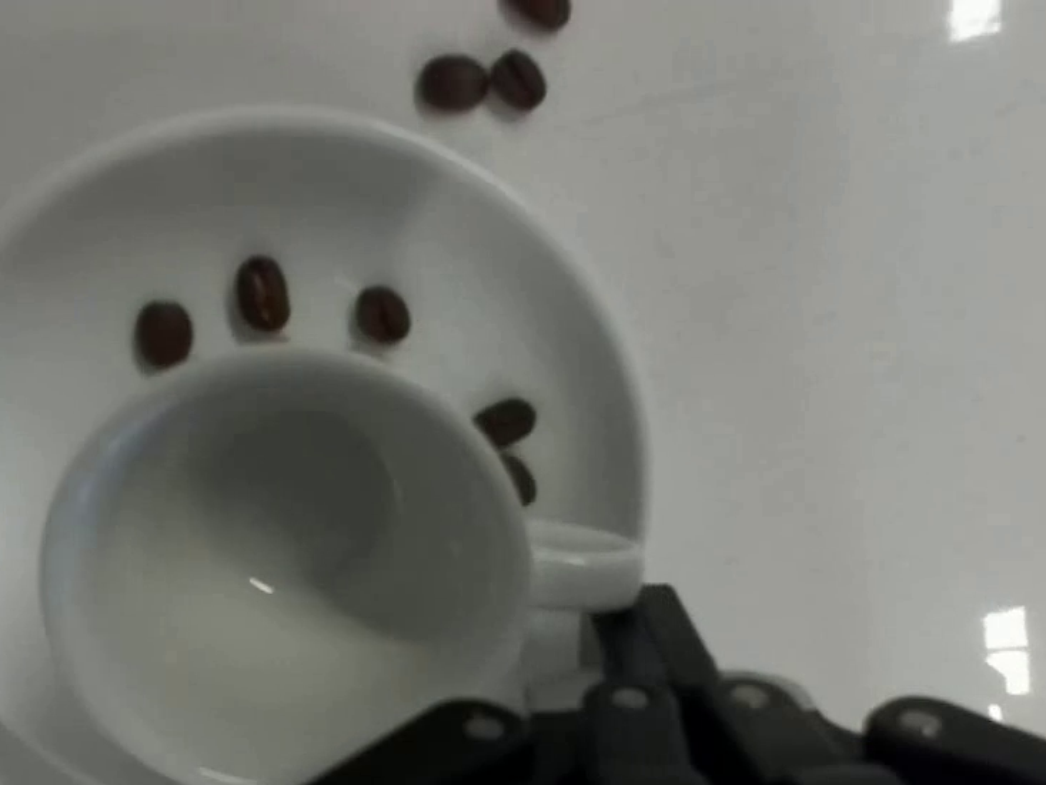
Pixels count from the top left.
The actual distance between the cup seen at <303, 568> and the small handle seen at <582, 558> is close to 5.1 cm.
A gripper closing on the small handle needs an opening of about 1.7 cm.
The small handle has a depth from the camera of 16.3 cm.
